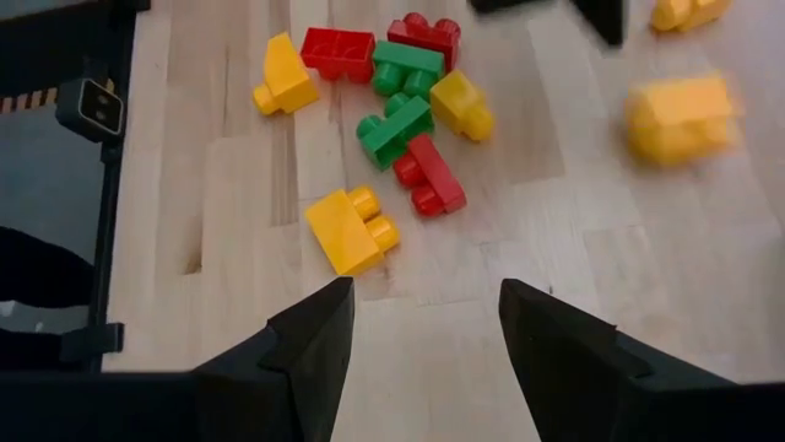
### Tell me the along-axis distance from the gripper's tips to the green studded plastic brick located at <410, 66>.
10.9 in.

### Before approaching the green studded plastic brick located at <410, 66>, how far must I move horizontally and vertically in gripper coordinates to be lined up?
Right 0.1 in; up 2.5 in.

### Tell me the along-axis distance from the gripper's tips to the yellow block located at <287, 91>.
11.2 in.

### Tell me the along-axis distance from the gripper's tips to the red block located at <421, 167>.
8.6 in.

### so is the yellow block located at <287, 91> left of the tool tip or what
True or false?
True.

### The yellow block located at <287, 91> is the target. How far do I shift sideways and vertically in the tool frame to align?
Left 4.3 in; up 1.7 in.

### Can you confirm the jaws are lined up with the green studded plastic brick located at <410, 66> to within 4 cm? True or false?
False.

